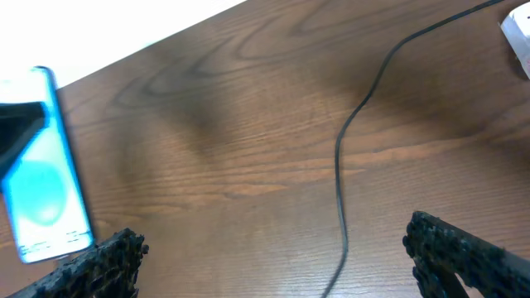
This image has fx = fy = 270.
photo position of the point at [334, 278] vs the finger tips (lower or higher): lower
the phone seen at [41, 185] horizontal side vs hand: left
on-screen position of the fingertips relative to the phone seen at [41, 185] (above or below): below
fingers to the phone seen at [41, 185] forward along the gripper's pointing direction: 11.1 centimetres
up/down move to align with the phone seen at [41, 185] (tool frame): 4.6 centimetres down
